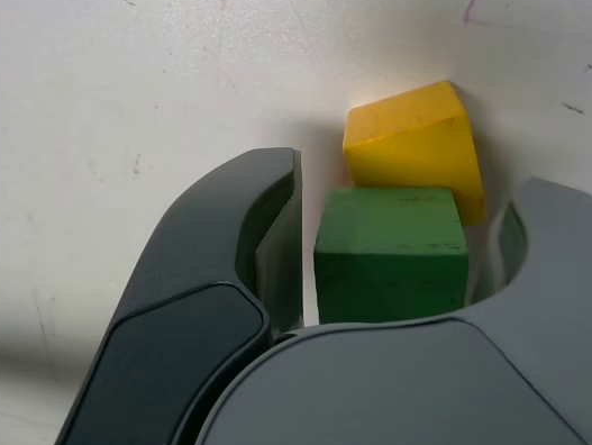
distance from camera to the point at column 87, row 71?
[A] 13.7 inches
[B] 7.2 inches
[B] 7.2 inches
What is the distance between the camera and the point at column 529, row 139?
[A] 1.4 inches
[B] 3.1 inches
[C] 6.7 inches
[C] 6.7 inches
Find the depth of the point at column 133, row 115.
[A] 7.5 inches
[B] 4.2 inches
[A] 7.5 inches
Which one's further back, the point at column 395, row 26 or the point at column 32, row 428?
[A] the point at column 32, row 428
[B] the point at column 395, row 26
[A] the point at column 32, row 428
How far is the point at column 209, row 87 from where the picture was taken?
[A] 7.0 inches
[B] 13.2 inches
[C] 24.9 inches
[D] 46.9 inches
[A] 7.0 inches
Camera distance of the point at column 327, row 300?
[A] 1.2 inches
[B] 4.9 inches
[C] 2.4 inches
[B] 4.9 inches
How far does the point at column 327, row 300 sit from the point at column 209, row 87?
[A] 1.3 inches
[B] 7.4 inches
[C] 4.1 inches
[D] 2.3 inches
[C] 4.1 inches
